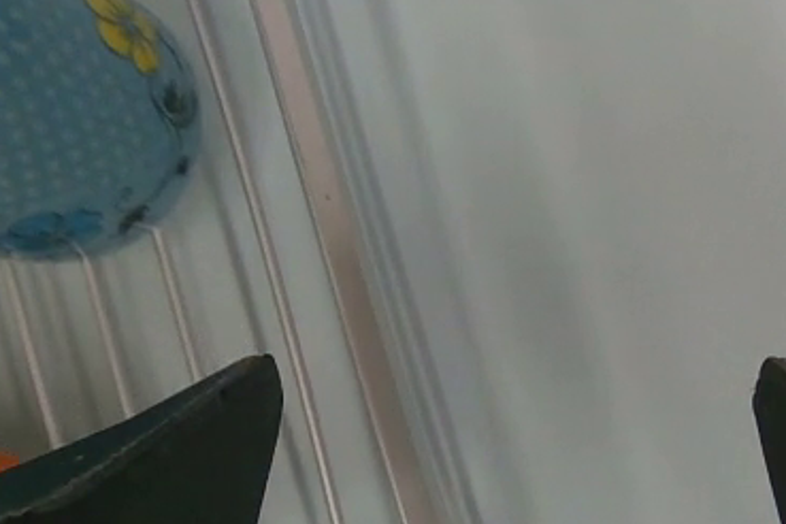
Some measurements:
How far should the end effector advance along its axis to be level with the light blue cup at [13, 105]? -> 6.0 centimetres
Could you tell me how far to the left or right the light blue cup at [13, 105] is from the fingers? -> left 10.7 centimetres
